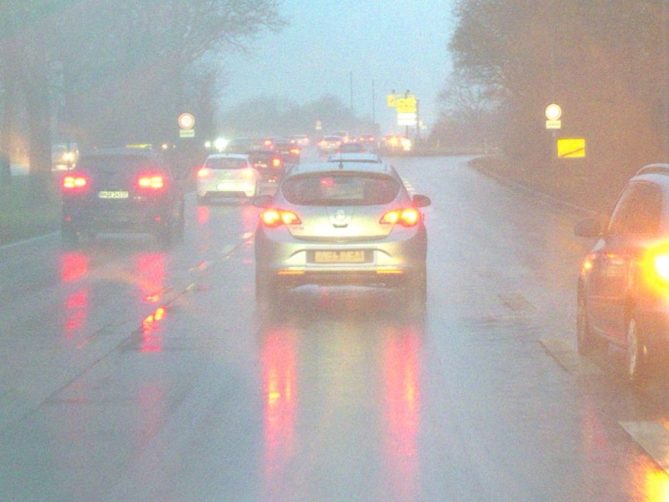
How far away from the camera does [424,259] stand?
74.1ft

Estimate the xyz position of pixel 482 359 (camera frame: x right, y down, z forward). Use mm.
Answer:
(1403, 1023, 21770)

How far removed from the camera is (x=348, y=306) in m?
22.5

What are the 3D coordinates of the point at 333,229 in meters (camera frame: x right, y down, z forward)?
(-0.01, -0.21, 22.63)

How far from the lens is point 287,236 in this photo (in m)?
22.6

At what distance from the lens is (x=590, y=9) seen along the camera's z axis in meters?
21.5

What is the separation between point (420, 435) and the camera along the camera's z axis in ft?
71.6

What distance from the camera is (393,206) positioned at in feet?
71.8

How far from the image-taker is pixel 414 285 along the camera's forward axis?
22593mm

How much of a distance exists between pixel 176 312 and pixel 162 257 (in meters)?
0.52

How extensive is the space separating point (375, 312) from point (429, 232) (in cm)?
93

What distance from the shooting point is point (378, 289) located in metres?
22.5

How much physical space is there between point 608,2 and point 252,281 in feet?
13.9

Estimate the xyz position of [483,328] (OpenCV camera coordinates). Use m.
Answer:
(1.41, 0.74, 21.81)

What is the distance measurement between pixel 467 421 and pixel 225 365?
2.36 meters

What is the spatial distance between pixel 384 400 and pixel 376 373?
29 cm

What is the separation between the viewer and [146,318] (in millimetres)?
21678

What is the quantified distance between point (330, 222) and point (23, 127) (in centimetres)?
309
